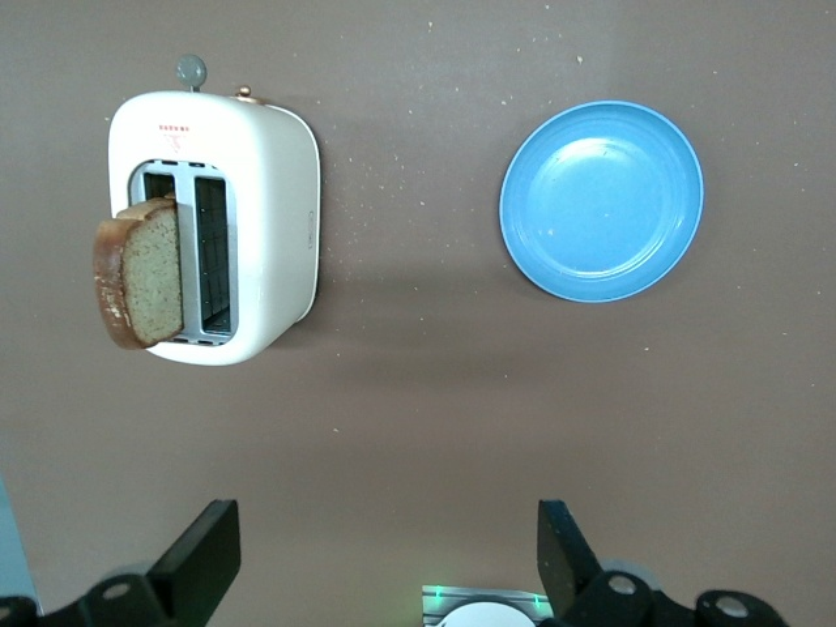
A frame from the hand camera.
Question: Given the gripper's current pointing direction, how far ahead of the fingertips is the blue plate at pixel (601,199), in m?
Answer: Around 0.368 m to go.

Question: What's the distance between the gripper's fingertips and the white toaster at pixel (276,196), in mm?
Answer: Distance is 315 mm.

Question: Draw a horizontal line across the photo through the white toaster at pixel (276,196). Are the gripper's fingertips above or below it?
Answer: The gripper's fingertips appear below the white toaster at pixel (276,196) in the photo.

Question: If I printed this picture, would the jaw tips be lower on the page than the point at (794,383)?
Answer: Yes.

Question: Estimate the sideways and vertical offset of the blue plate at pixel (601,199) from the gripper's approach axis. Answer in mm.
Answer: It's 193 mm right and 153 mm up in the gripper's frame.

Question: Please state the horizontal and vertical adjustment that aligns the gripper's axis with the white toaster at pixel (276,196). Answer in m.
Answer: Shift 0.109 m left and 0.140 m up.

